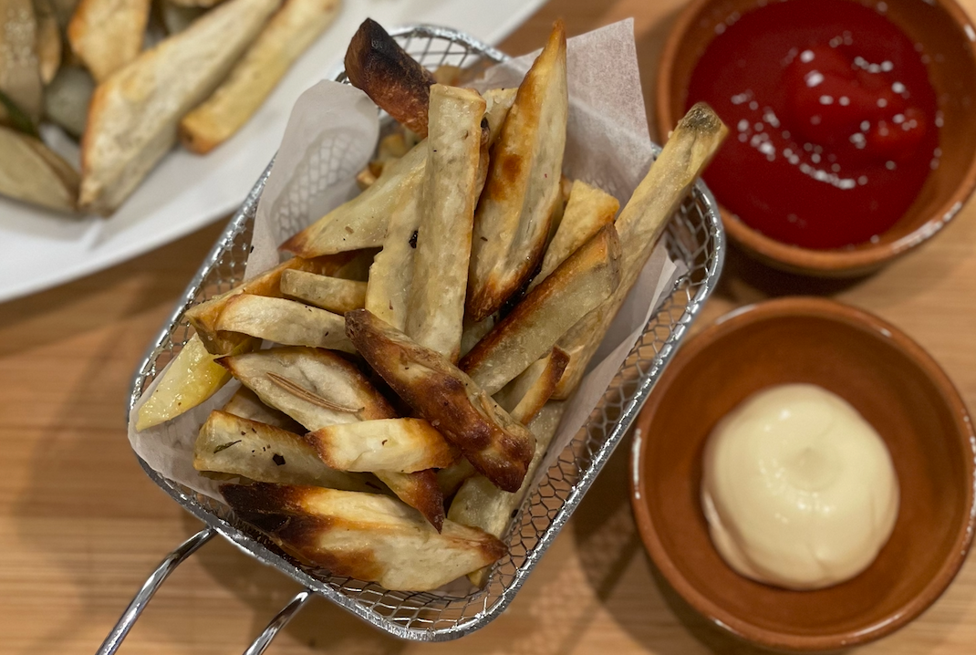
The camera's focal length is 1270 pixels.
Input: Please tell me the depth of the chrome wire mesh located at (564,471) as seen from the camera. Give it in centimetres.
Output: 31 cm or so.
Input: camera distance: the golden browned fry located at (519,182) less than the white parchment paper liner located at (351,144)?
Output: Yes.
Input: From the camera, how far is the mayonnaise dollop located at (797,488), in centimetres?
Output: It's roughly 31 cm from the lens.
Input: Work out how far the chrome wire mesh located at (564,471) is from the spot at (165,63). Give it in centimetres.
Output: They're about 14 cm apart.
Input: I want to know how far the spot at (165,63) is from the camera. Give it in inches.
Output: Looks like 13 in.
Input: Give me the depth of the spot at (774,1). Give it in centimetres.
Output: It's roughly 34 cm from the lens.
